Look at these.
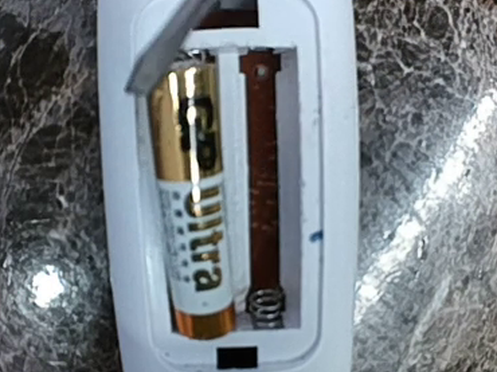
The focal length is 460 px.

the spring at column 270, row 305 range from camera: 8 cm.
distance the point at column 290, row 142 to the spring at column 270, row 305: 3 cm.
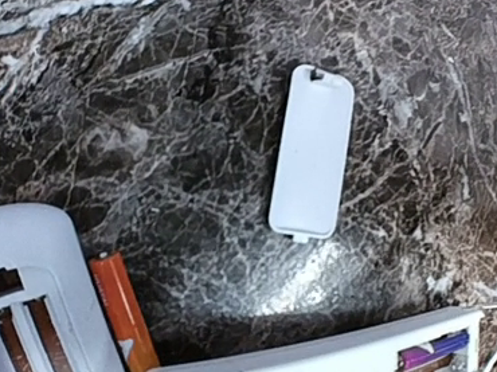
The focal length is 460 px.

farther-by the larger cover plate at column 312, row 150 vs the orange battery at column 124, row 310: 3 cm.
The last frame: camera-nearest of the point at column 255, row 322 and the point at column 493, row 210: The point at column 255, row 322.
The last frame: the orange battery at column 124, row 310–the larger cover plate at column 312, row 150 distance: 8 cm.
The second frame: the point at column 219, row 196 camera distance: 15 cm.
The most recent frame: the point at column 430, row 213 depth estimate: 19 cm.
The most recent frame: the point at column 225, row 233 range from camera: 15 cm.
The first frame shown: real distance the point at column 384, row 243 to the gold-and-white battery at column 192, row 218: 5 cm.
